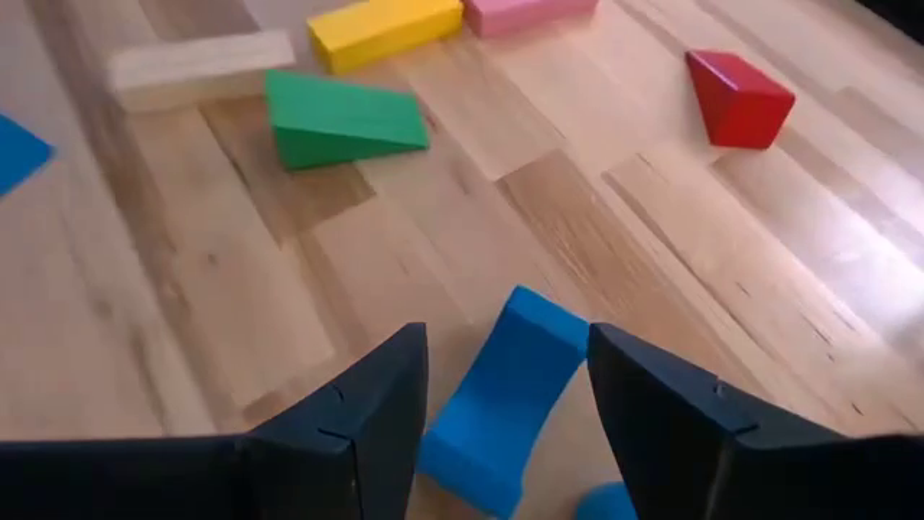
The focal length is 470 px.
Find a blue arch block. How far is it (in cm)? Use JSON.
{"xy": [503, 393], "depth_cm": 14.9}
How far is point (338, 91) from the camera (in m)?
0.193
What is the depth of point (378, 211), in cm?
18.9
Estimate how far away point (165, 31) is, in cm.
22.3
